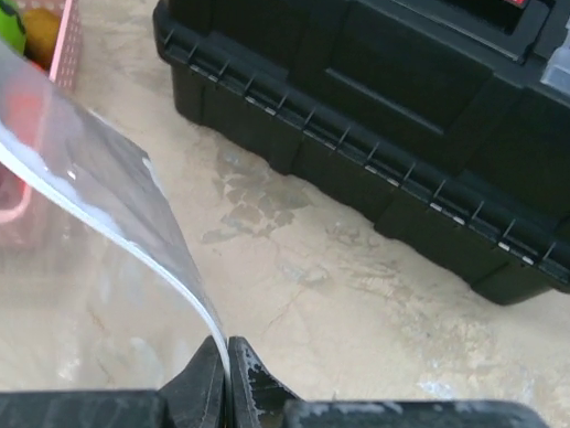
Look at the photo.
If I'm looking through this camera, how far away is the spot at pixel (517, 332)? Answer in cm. Around 45.4 cm.
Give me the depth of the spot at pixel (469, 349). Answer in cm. I'd estimate 43.6 cm.
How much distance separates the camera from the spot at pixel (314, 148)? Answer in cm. About 42.2 cm from the camera.
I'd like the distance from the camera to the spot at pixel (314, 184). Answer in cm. Somewhere near 48.3 cm.
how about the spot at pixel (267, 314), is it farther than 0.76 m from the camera no
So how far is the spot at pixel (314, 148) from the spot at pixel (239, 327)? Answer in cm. They're about 16.7 cm apart.
